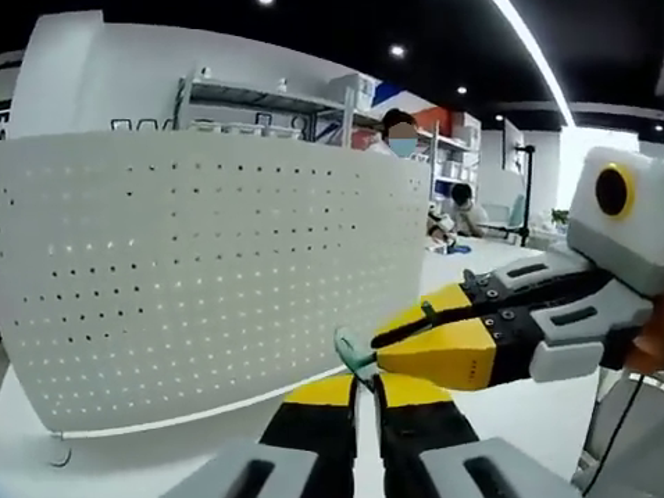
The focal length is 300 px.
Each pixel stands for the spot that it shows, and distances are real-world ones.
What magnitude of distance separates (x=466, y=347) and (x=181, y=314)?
1.037 feet

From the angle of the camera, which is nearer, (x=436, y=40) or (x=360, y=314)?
(x=360, y=314)

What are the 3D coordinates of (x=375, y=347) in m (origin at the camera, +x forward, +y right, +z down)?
(0.123, 0.018, 0.043)

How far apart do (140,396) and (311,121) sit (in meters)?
3.165

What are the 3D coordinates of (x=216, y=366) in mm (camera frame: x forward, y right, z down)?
(349, -157, 157)

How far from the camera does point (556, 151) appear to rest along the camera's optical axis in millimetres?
4083

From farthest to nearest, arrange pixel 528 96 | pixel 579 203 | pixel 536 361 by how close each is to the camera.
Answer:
1. pixel 528 96
2. pixel 579 203
3. pixel 536 361

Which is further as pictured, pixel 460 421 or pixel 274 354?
pixel 274 354

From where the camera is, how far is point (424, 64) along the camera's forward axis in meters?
3.423

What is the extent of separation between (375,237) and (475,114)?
5.362 metres

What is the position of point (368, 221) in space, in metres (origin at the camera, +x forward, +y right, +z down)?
(0.462, 0.058, -0.044)

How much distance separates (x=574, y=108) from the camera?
9.943 ft

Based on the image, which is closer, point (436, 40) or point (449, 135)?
point (436, 40)

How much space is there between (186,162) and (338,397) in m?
0.287

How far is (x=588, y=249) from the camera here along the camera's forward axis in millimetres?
115

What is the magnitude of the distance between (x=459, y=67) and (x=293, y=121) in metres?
2.550

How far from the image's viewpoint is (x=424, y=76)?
380.2 cm

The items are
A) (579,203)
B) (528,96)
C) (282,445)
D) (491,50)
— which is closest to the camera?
(282,445)

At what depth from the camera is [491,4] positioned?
1.731 meters

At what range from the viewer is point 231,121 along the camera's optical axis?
2521mm

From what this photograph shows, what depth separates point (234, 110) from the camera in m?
2.507

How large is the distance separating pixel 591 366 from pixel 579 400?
0.452 metres

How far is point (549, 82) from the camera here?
7.669 ft
